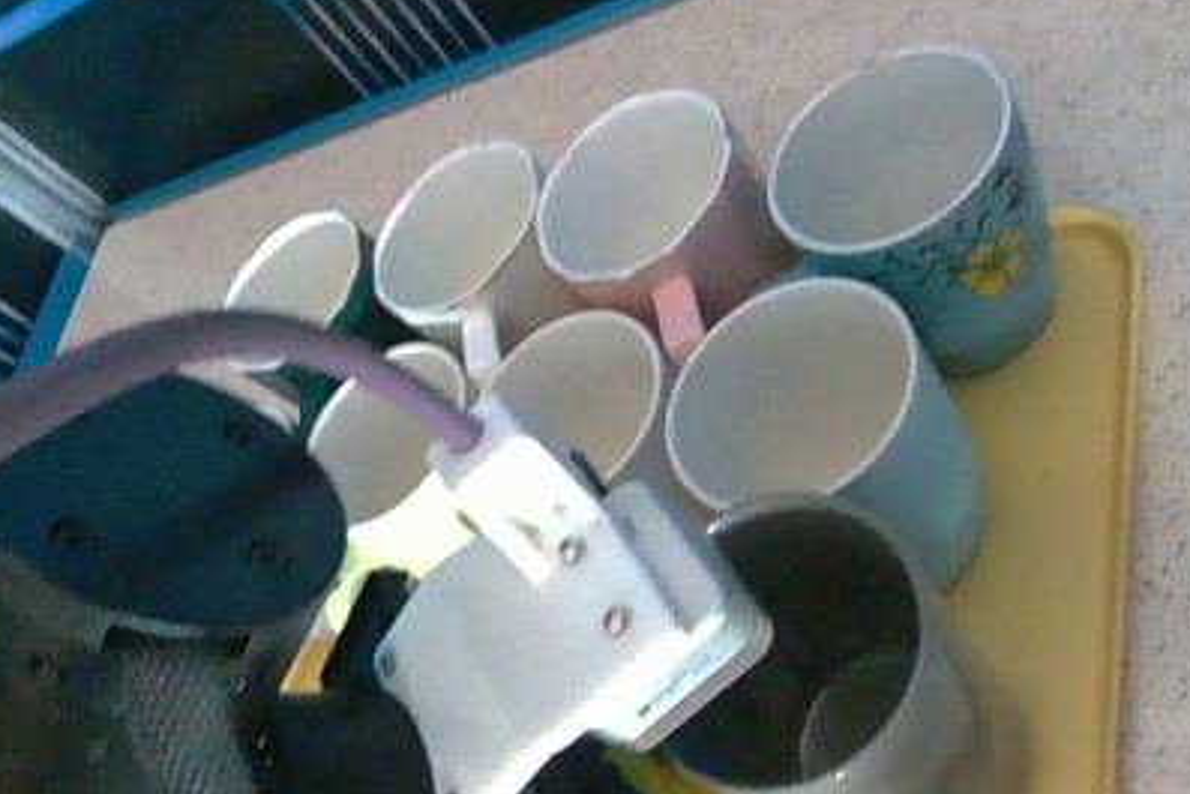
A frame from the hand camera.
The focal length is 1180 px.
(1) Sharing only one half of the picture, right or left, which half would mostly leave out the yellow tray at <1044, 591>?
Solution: left
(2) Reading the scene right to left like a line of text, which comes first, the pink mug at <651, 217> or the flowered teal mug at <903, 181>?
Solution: the flowered teal mug
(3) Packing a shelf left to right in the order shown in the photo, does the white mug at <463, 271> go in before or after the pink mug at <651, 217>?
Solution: before
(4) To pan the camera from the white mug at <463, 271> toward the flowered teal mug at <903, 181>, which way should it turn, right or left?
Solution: right
